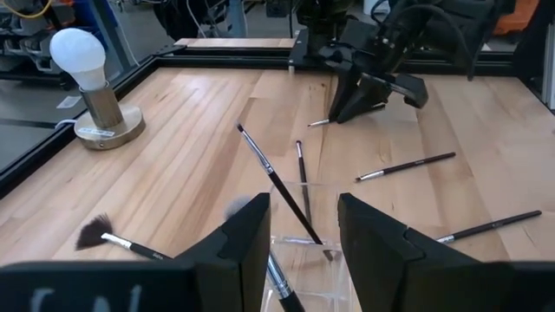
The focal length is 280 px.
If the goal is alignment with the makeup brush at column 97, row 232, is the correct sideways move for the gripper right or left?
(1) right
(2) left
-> 2
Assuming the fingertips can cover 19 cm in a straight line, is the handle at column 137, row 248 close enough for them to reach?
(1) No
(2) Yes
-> 1
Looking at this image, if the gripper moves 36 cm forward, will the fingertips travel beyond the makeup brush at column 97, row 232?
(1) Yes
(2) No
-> 1
